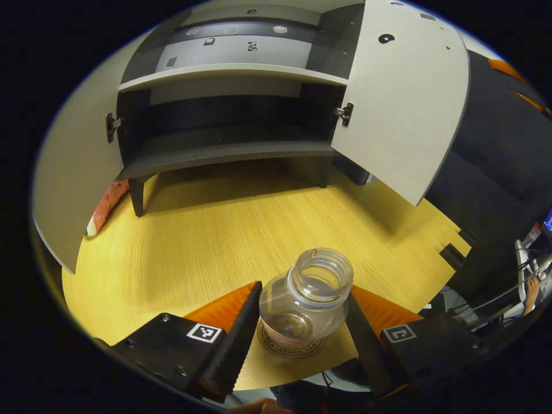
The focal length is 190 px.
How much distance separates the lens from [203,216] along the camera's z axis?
32.6 centimetres

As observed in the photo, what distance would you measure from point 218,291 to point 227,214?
0.162m

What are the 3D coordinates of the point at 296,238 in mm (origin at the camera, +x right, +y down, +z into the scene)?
(34, 59, 297)

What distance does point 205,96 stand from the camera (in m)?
0.396

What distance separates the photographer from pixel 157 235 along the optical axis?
0.920ft

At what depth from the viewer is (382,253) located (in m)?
0.273

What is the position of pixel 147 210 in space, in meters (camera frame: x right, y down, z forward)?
(-0.282, 0.006, 0.329)

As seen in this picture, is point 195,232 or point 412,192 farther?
point 195,232

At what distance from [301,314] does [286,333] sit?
0.070ft

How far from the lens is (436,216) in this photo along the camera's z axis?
37.0 centimetres

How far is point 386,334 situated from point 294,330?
0.060 m

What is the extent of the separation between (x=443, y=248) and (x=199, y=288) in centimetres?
48.6

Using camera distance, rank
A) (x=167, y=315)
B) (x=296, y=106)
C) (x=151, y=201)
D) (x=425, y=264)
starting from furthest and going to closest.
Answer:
(x=296, y=106), (x=151, y=201), (x=425, y=264), (x=167, y=315)

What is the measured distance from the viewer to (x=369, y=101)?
0.236 meters

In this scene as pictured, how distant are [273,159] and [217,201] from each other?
243 millimetres

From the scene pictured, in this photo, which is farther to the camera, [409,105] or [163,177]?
[163,177]

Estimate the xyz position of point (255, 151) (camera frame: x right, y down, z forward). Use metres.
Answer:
(-0.038, -0.107, 0.300)

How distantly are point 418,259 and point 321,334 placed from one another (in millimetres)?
290

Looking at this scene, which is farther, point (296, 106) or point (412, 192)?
point (296, 106)

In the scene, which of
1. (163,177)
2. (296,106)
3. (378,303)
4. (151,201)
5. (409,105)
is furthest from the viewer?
(296,106)

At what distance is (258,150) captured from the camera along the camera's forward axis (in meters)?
0.306

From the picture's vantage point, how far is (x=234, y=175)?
1.464 feet

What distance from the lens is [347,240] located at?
0.296m
